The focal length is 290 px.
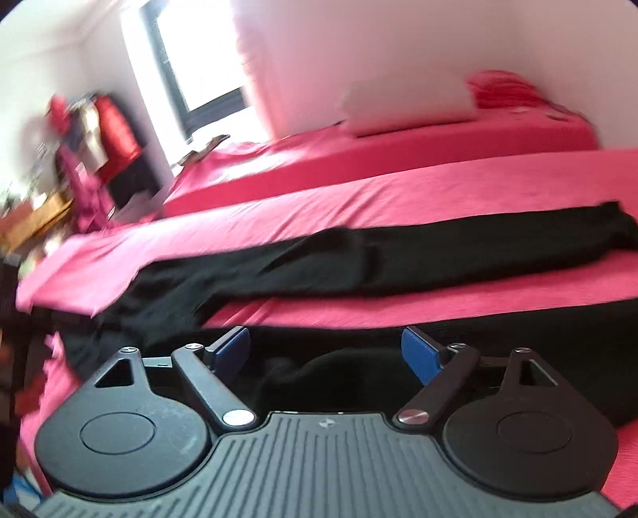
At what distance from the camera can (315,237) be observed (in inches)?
14.80

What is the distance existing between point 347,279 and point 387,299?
0.167 ft

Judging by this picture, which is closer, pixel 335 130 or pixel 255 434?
pixel 255 434

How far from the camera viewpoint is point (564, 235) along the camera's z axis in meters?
0.227

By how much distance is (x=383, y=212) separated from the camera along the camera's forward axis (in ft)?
1.395

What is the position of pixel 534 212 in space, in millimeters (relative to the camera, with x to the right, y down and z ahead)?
(248, -52, 280)

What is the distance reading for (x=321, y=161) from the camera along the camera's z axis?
983 mm

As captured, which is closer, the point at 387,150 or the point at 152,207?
the point at 387,150

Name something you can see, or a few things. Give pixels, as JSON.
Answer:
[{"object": "pants", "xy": [518, 339]}, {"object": "bright window", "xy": [199, 60]}]

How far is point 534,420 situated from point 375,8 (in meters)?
1.709

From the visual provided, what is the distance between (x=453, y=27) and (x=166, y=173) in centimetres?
215.3

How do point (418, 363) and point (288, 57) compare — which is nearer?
point (418, 363)

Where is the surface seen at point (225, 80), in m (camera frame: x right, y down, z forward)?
(-0.687, -1.239, 1.728)

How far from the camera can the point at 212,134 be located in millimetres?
1955

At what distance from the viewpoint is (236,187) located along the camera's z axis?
1.125 meters

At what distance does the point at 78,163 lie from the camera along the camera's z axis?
4.803ft

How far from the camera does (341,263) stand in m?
0.331

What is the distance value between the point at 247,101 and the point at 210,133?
52.9cm
